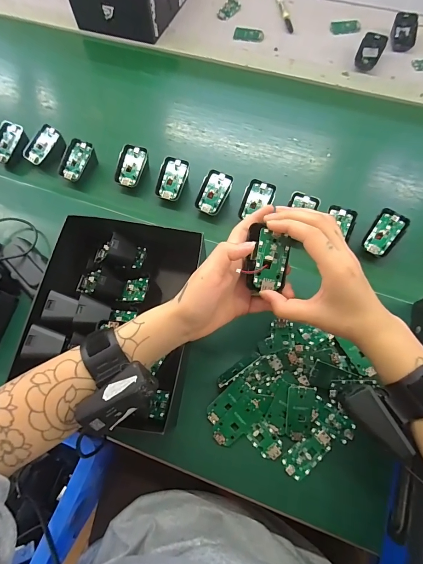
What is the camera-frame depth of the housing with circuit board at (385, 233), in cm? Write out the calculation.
Opposite edges: (397, 213), (371, 255)
Physical span across the view ≈ 7.1 cm
Apparent span = √((397 - 371)² + (255 - 213)²) = 49 px
Focal length ≈ 310 px
Depth = focal length × physical span / apparent span = 310 × 7.1 / 49 = 44.9 cm
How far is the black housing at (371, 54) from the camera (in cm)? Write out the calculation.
Opposite edges: (378, 33), (360, 72)
Physical span across the view ≈ 8.3 cm
Apparent span = √((378 - 360)² + (72 - 33)²) = 43 px
Depth = focal length × physical span / apparent span = 310 × 8.3 / 43 = 59.8 cm
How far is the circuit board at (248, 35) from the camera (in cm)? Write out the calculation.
Opposite edges: (233, 33), (264, 37)
Physical span across the view ≈ 6.5 cm
Apparent span = √((264 - 233)² + (37 - 33)²) = 31 px
Depth = focal length × physical span / apparent span = 310 × 6.5 / 31 = 65.0 cm
